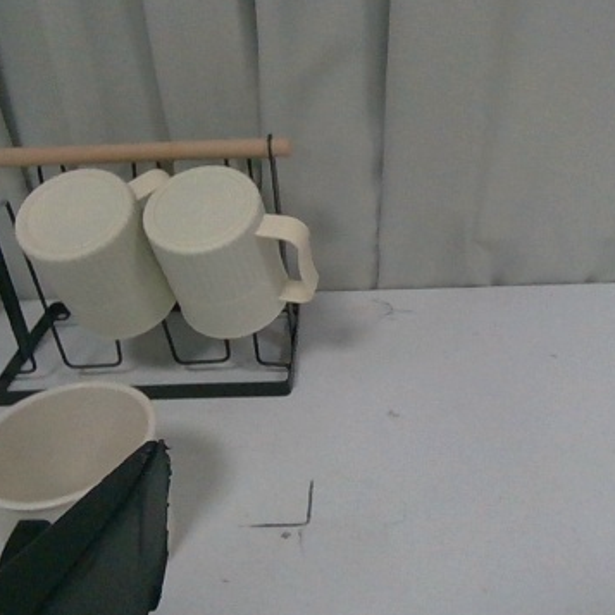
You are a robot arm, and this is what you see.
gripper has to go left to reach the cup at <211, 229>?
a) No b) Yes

b)

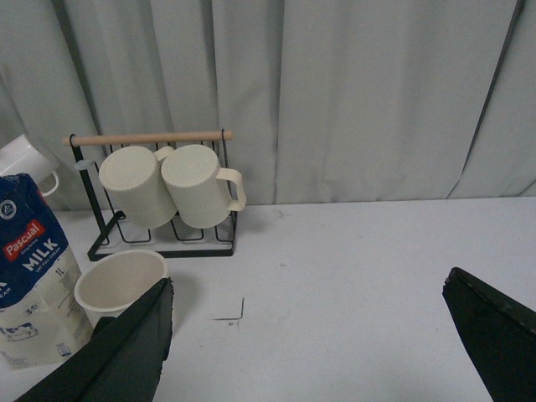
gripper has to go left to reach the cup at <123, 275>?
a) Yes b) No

a)

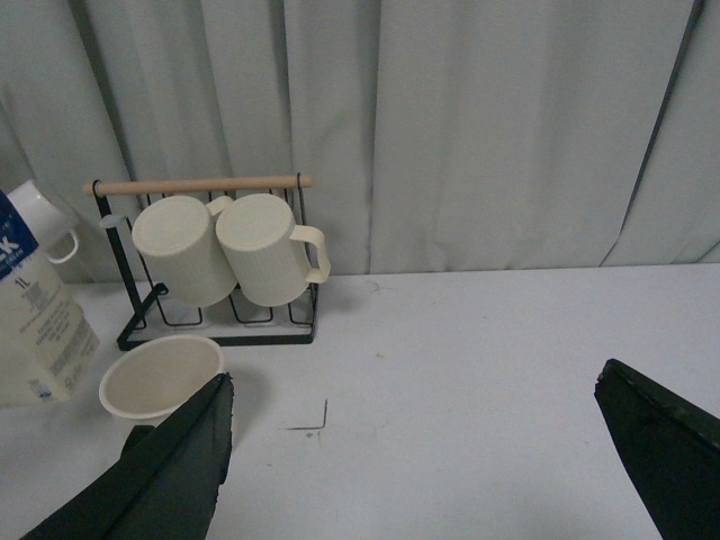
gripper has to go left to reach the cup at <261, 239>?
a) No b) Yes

b)

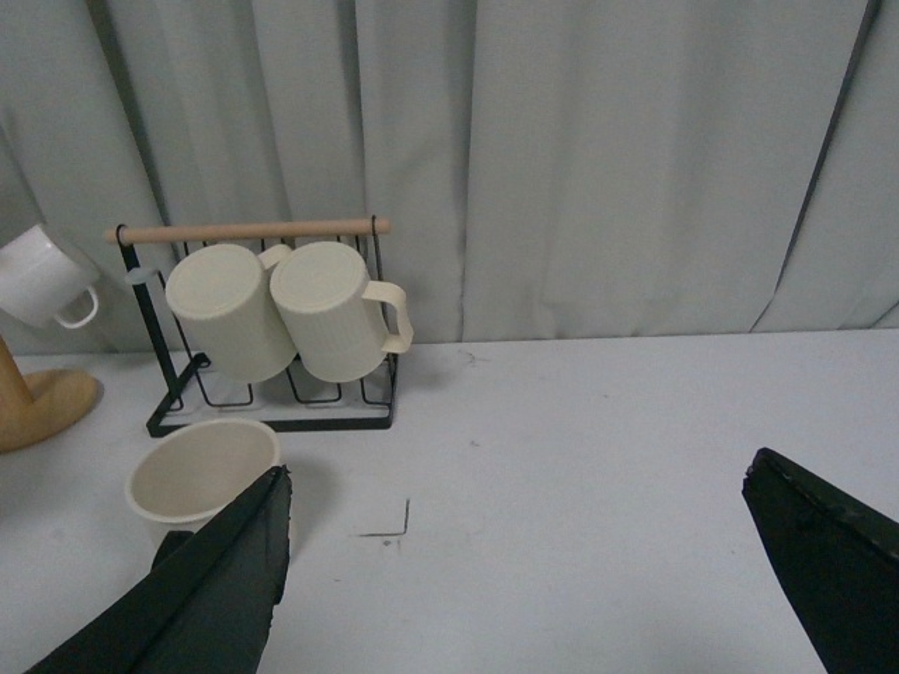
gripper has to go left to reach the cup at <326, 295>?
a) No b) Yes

b)

